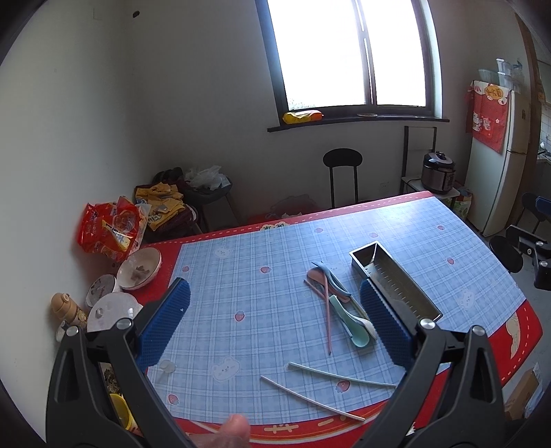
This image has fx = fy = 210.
Q1. When you look at this photo, can you tell me which of the two, the spot at (402, 204) or the spot at (392, 125), is positioned farther away from the camera that took it?
A1. The spot at (392, 125)

Q2. From where this photo was taken, how far away is the spot at (354, 241)? (in feet)
A2. 2.0 feet

Q3. what depth is the spot at (376, 83) at
(in feet)
A3. 4.0 feet

Q4. How far from the camera would you say the spot at (365, 114) is? (in feet)
A4. 4.2 feet

Q5. So how far away from us is the spot at (377, 62) in this picture? (in feet)
A5. 3.7 feet

Q6. Find the depth of the spot at (340, 141). (in feet)
A6. 4.4 feet

